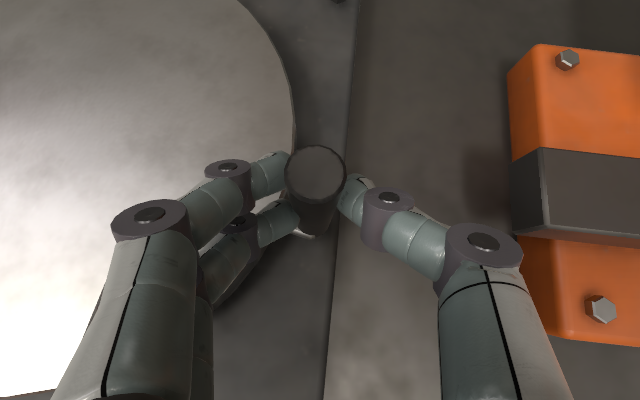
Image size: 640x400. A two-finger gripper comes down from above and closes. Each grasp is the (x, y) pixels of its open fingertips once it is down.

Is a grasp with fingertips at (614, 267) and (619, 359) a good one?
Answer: No

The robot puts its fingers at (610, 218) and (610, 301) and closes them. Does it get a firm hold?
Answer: No

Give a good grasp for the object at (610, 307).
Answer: [[590, 276], [599, 342]]

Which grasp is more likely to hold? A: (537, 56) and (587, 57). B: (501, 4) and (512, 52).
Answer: A

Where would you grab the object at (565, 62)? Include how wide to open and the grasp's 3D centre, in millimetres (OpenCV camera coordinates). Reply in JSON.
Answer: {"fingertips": [[543, 47], [584, 79]], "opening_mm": 39, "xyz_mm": [188, -105, 223]}

